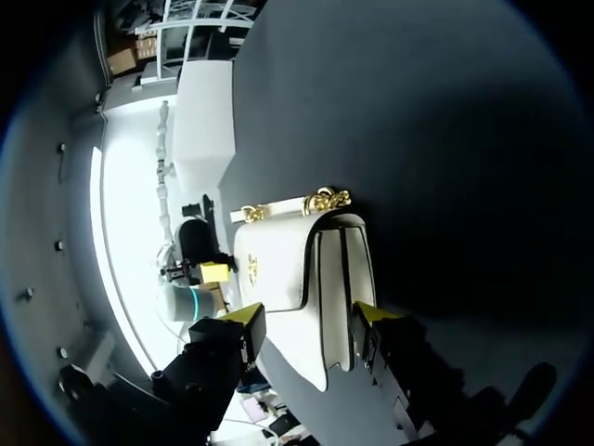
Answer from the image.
What's the camera's distance to point (273, 207)? Answer in cm. No need to be exact. Answer in a sentence. -> Relative to the camera, point (273, 207) sits at a depth of 24 centimeters.
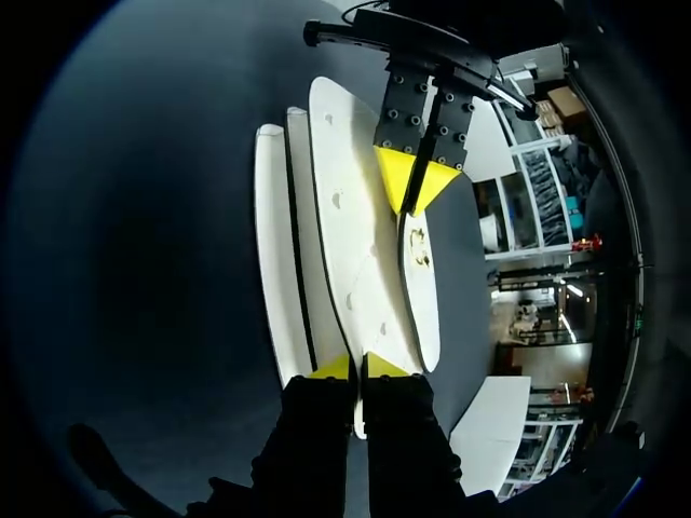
What's the camera's distance to point (242, 419)? Answer in cm. No need to be exact. Answer in a sentence. -> Relative to the camera, point (242, 419) sits at a depth of 10 centimeters.
